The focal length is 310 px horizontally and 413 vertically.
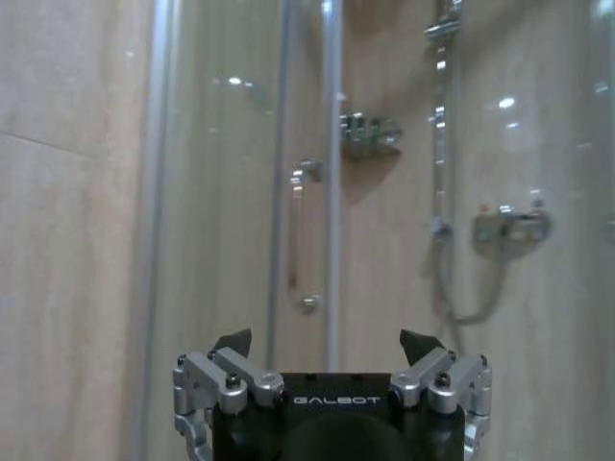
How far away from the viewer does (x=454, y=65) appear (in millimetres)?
1075

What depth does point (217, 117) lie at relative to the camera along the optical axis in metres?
0.773

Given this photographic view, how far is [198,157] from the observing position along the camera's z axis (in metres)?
0.730

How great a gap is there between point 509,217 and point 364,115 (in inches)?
21.31

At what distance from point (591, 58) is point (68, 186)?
1299 millimetres

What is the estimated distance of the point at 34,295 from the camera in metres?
0.534

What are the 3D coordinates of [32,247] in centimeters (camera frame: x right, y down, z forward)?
(-47.8, 1.5, 53.3)

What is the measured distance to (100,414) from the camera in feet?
1.974

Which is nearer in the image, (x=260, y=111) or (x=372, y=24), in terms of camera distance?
(x=260, y=111)

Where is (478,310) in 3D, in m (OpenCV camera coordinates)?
(0.537, 0.180, 0.987)

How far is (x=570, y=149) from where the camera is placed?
87.6 centimetres

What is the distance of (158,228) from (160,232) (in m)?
0.015

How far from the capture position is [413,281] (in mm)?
1120

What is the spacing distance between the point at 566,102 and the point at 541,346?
0.531 m

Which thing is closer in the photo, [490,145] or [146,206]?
[146,206]

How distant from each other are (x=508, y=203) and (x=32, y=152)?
117.9 centimetres

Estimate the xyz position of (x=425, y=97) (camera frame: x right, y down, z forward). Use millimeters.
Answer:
(422, -378, 1132)

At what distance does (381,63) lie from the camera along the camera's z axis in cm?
124.2

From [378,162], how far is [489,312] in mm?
560

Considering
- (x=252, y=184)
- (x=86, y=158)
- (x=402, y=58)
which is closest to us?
(x=86, y=158)

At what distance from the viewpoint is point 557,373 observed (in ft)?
2.801

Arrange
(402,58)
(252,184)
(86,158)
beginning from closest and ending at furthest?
1. (86,158)
2. (252,184)
3. (402,58)

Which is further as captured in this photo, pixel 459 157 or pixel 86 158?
pixel 459 157
